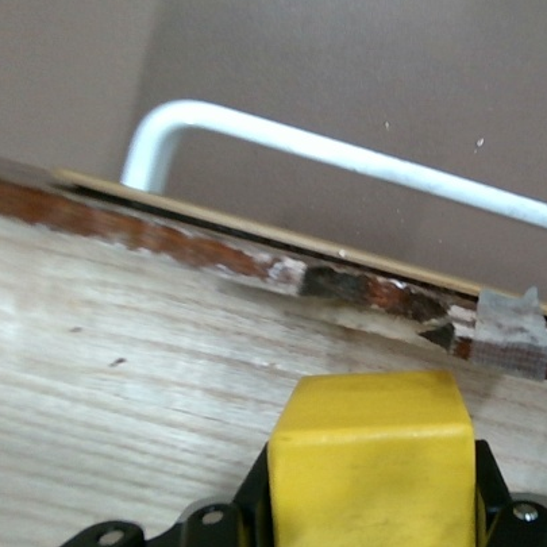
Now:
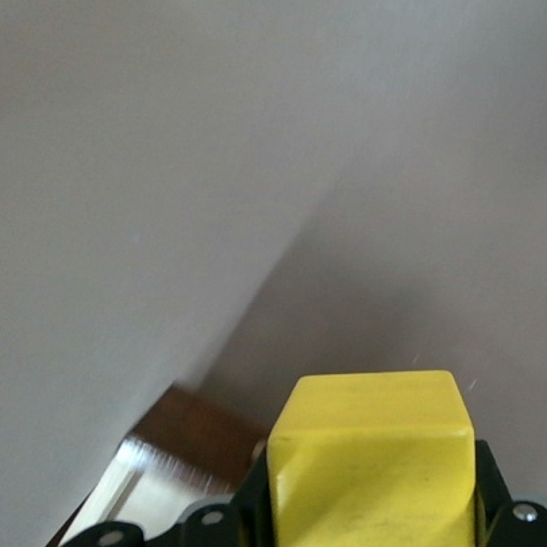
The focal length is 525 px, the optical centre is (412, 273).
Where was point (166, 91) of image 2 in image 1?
out of view
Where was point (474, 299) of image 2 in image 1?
[441, 17]
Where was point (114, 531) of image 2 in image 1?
on the gripper
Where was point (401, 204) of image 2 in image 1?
out of view
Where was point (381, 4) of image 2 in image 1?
out of view
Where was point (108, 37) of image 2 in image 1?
out of view
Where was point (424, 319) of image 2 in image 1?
[380, 67]
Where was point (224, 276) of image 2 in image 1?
[85, 83]
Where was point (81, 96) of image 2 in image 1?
out of view
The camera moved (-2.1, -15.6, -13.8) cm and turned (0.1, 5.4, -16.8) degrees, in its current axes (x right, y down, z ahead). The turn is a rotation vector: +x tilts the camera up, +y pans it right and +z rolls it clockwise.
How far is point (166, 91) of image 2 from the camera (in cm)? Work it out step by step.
Match in image 1: out of view, so can't triangulate
Depth by eye: about 37.6 cm
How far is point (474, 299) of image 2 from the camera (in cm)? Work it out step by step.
Match in image 1: (441, 17)
Lens distortion: small
Without the rotation = (441, 17) rotated by (-0.1, -5.4, 16.8) degrees = (464, 32)
Shift in y = 32 - 299 = -267 px
Pixels from centre = 32 - 273 = -241 px
Depth = (focal length * move down - pixels from centre * move ahead) / shift = (525 * (-15.6) - (-241) * (-13.8)) / (-267) = (-8190 - 3325.8) / (-267) = -11515.8 / (-267) = 43.1 cm
